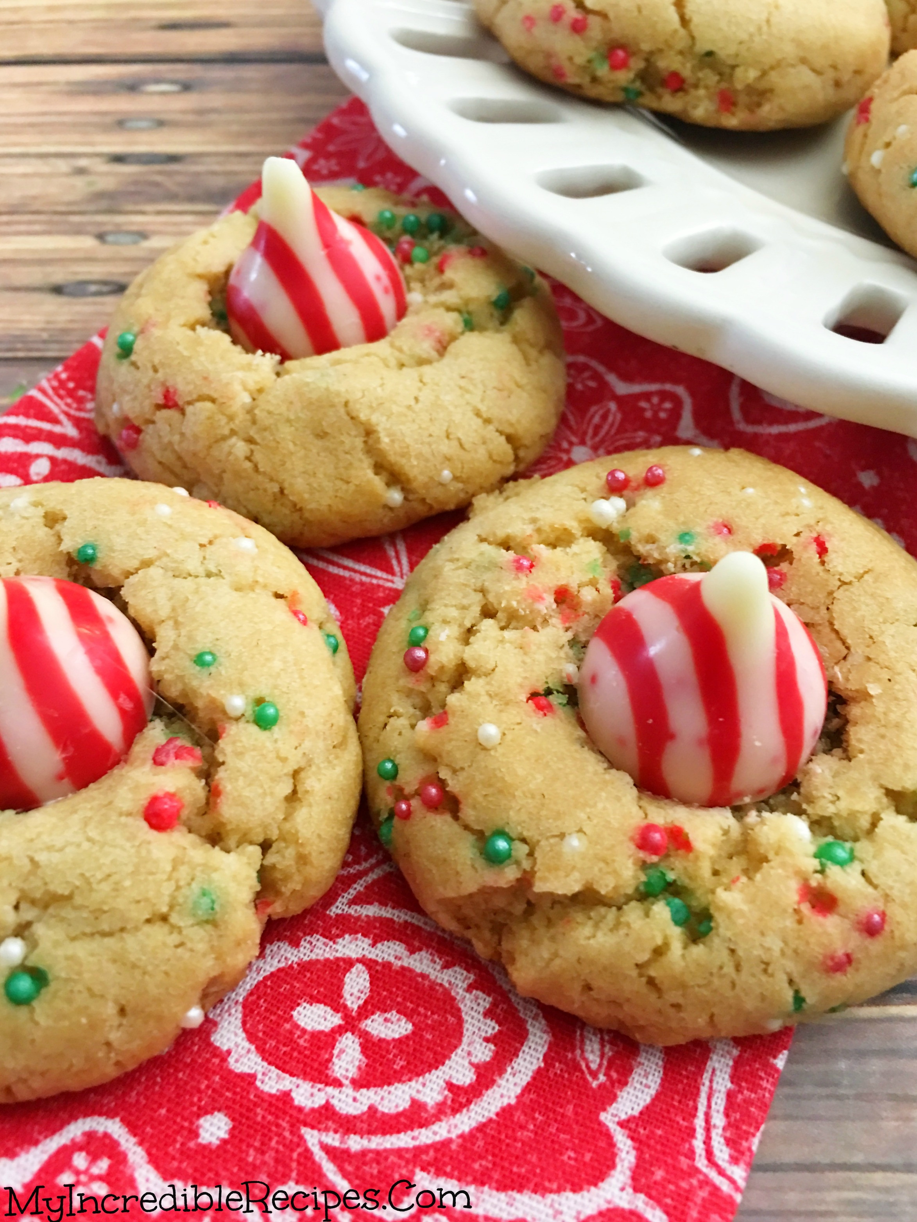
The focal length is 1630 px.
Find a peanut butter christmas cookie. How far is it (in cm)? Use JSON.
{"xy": [332, 364], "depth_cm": 19.9}
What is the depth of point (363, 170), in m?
0.24
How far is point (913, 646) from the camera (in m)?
0.18
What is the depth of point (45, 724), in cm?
16.5
